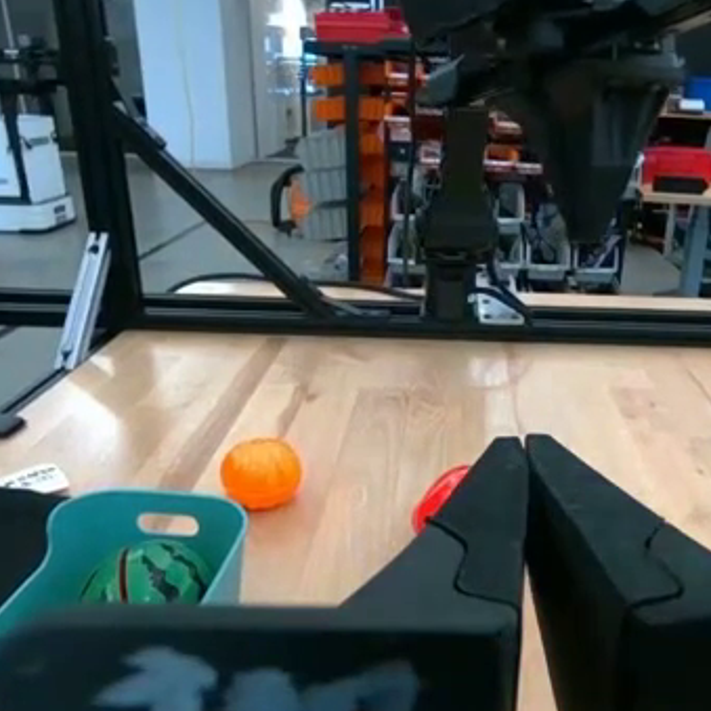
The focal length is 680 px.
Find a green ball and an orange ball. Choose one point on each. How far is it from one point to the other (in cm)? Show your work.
Green ball: at (154, 573), depth ≈ 30.5 cm
Orange ball: at (263, 466), depth ≈ 44.2 cm
Gap in the image plane ≈ 2.7 cm
Depth gap = 44.2 - 30.5 = 13.7 cm
Straight-line distance = sqrt(gap in the image plane^2 + depth gap^2) = sqrt(2.7^2 + 13.7^2) = 14.0 cm
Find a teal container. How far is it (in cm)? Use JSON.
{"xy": [95, 521], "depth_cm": 35.8}
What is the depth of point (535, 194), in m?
2.26
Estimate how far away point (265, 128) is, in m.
5.14
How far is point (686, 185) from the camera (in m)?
2.29
